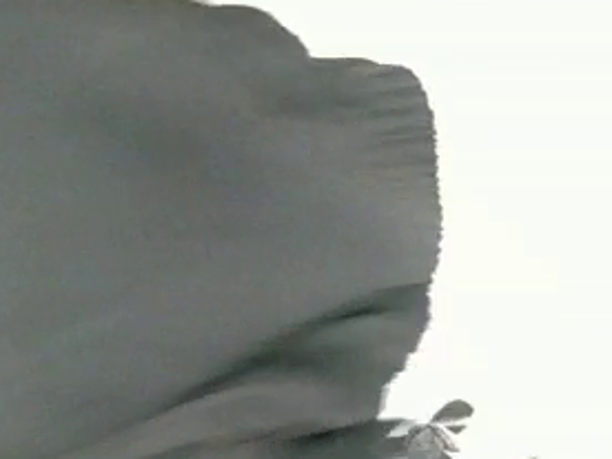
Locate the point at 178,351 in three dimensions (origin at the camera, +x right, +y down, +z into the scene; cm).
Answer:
(-3.7, 3.6, 25.3)

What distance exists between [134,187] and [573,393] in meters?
0.149

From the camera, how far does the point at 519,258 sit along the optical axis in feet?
0.919

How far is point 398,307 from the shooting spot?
0.272 metres

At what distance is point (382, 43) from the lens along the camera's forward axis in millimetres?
281

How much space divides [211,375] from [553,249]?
0.112m

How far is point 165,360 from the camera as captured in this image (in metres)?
0.252

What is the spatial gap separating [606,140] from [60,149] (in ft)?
0.543

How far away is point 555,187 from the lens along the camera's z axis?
0.282 metres

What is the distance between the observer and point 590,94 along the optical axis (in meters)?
0.285

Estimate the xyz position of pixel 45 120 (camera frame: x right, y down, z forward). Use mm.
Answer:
(-77, -32, 257)

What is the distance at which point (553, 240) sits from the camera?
0.922ft

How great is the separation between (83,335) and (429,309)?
106 millimetres

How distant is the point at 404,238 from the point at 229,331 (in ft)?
0.200

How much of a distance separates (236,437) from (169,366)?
2.9 centimetres

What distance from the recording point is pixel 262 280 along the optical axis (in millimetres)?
258

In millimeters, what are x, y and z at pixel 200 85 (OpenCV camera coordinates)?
(-32, -42, 264)

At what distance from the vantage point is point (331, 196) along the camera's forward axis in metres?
0.267
